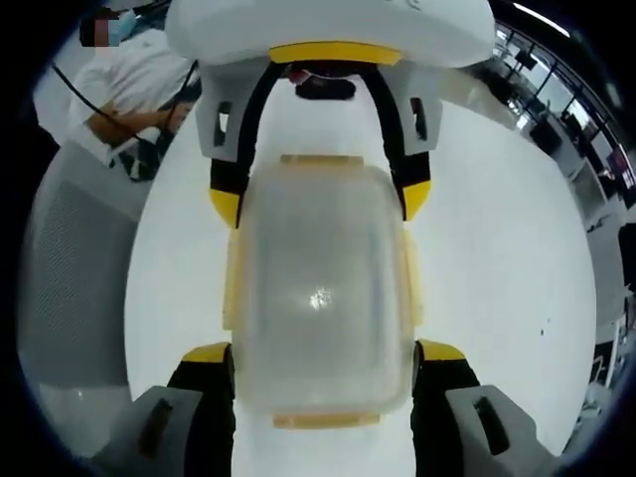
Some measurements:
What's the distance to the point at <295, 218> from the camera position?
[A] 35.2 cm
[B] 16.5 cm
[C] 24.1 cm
B
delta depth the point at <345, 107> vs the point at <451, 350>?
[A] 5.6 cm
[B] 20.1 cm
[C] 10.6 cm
B
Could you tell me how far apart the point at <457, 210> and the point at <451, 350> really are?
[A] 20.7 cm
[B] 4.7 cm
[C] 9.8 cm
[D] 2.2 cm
A
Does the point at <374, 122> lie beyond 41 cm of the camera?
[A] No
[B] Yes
A
